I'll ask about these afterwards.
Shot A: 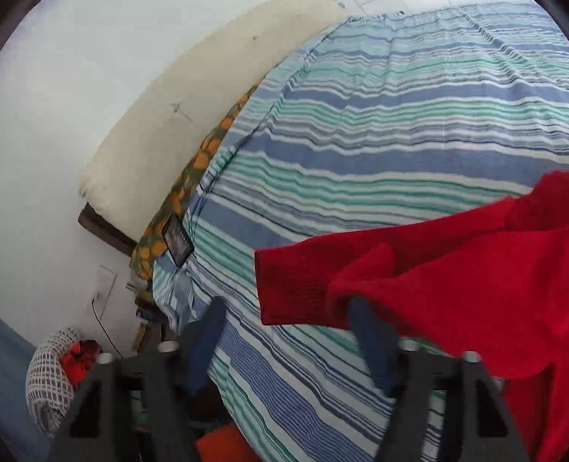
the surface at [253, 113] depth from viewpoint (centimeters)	57.7
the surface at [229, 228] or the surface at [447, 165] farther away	surface at [229, 228]
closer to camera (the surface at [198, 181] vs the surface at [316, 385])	surface at [316, 385]
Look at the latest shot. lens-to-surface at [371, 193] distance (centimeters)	35.0
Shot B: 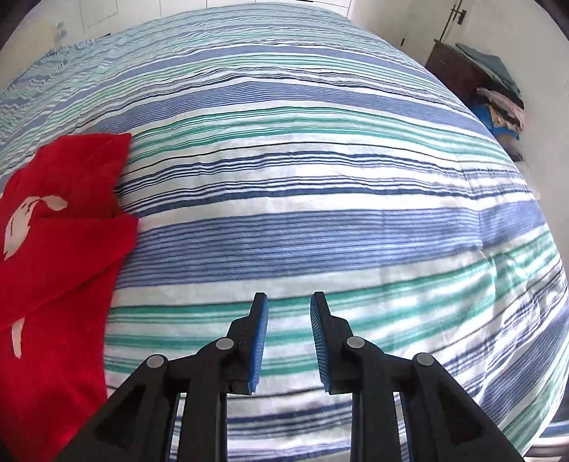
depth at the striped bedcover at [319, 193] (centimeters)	17.1
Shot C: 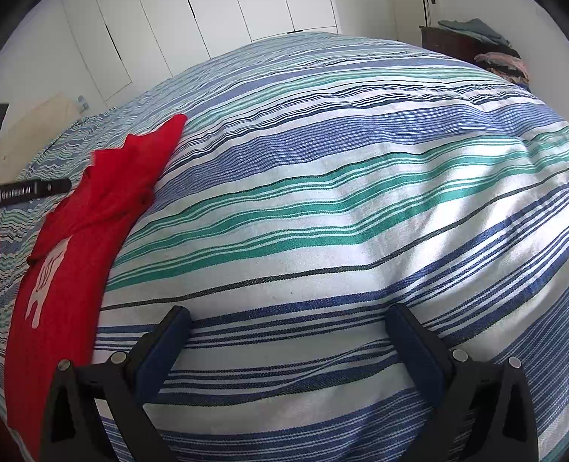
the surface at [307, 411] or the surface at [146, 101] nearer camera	surface at [307, 411]
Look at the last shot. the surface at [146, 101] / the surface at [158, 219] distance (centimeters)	98.9
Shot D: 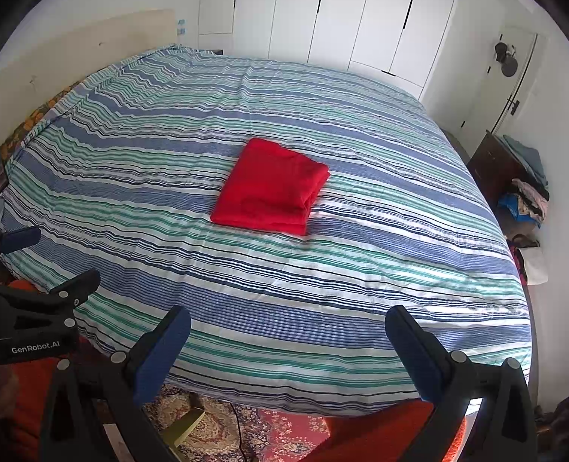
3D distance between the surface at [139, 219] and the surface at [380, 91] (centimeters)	138.5
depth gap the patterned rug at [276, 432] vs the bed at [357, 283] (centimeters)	13.5
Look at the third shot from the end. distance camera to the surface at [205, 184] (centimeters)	16.6
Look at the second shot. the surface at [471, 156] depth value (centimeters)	23.7
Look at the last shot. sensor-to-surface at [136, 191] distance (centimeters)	44.4
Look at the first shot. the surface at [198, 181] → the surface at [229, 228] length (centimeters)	19.7
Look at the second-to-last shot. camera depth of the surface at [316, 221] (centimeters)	11.2
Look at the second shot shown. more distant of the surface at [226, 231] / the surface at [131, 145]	surface at [131, 145]
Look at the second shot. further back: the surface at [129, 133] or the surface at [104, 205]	surface at [129, 133]
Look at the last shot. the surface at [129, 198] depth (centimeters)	42.9
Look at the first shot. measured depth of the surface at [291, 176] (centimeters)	46.0
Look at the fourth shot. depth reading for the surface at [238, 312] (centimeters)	30.7
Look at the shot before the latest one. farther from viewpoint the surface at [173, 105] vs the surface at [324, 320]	surface at [173, 105]
